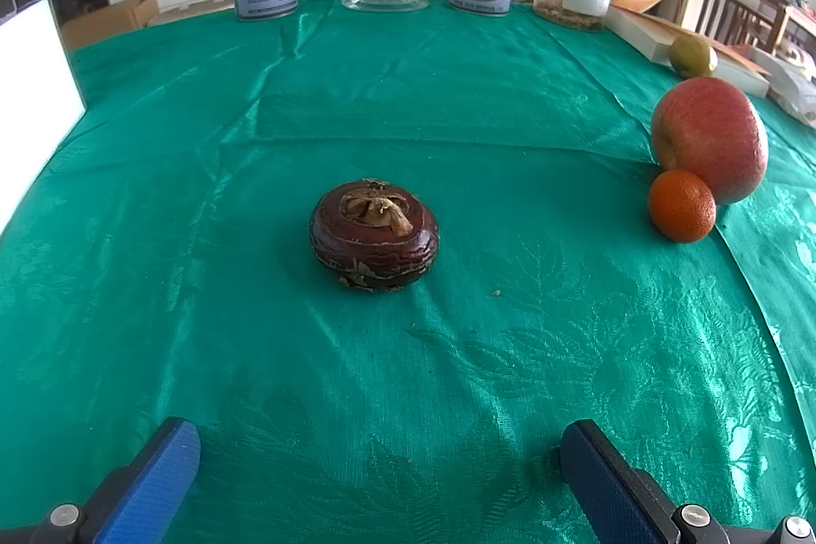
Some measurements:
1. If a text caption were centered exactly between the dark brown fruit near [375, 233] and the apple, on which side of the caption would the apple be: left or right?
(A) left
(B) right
B
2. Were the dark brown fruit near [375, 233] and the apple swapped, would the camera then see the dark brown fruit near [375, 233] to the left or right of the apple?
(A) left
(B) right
B
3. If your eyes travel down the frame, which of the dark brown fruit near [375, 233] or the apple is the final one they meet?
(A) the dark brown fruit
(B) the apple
A
